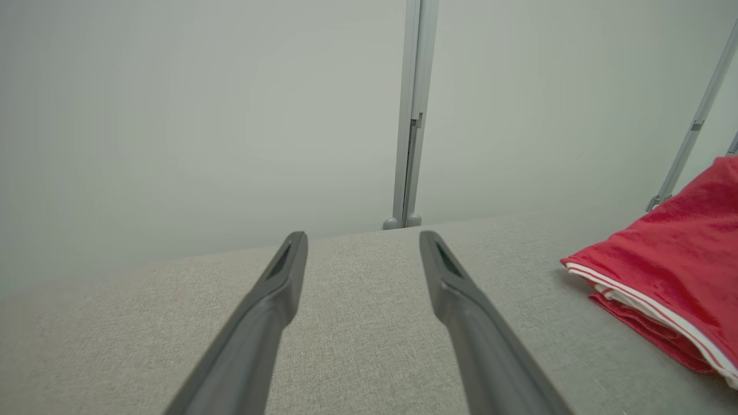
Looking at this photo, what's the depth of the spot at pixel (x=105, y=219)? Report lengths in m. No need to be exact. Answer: approximately 0.56 metres
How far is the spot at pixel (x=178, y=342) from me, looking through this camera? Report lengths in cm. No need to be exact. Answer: approximately 24 centimetres
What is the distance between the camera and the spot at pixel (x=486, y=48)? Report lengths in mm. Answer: approximately 639 millimetres
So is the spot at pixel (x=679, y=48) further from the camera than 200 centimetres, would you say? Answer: no
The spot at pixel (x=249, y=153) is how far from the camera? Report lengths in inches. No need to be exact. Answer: approximately 23 inches
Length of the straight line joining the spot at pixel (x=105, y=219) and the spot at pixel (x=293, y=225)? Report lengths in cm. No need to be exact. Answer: approximately 38 centimetres
